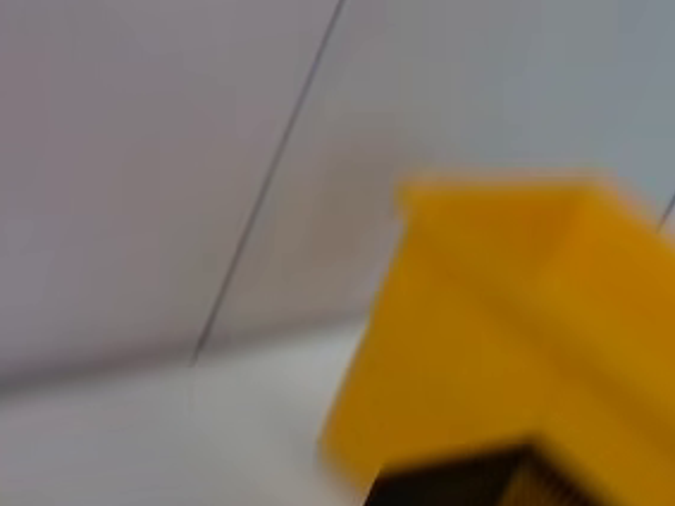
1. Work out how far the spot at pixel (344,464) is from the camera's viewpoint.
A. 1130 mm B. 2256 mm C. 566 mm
C.
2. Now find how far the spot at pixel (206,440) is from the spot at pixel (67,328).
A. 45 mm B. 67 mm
B.
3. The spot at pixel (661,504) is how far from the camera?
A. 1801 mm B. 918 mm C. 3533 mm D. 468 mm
D.
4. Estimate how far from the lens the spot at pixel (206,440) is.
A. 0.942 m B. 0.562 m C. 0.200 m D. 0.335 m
B.
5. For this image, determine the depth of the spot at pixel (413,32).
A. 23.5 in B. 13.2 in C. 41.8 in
A.
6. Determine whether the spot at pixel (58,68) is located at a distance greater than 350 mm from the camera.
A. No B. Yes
B.
